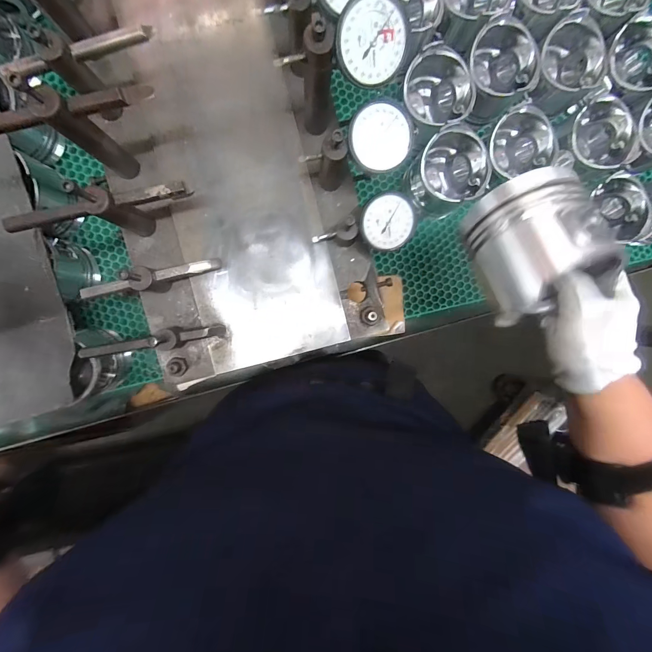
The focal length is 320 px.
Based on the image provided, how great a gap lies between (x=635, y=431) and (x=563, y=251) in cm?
16.4

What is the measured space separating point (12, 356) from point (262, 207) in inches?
12.72

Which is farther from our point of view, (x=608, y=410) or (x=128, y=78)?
(x=128, y=78)

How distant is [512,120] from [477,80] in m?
0.08

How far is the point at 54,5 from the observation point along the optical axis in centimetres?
27.8

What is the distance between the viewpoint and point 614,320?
0.794 ft

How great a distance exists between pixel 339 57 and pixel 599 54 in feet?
1.39

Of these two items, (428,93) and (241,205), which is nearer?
(241,205)

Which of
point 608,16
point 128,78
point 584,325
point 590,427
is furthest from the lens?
point 608,16

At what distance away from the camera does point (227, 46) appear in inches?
13.06

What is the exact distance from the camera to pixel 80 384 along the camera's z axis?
393 millimetres

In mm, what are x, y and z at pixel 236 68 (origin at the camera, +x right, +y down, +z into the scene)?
(-93, -267, 333)

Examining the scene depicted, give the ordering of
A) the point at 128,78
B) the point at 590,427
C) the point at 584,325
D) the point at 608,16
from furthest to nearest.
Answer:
the point at 608,16 > the point at 128,78 > the point at 590,427 > the point at 584,325

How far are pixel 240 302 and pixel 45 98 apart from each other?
210 millimetres

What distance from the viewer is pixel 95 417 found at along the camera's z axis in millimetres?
436

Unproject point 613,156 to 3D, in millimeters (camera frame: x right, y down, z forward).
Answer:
(411, -243, 460)

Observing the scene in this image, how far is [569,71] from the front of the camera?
0.46m

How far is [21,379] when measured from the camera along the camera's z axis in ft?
1.22

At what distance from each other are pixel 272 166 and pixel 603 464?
1.351 feet

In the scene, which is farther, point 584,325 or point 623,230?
point 623,230

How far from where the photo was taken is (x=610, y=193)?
0.46m

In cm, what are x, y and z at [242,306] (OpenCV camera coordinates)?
(-8.9, -2.1, 34.5)

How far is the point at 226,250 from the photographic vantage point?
34.0 centimetres
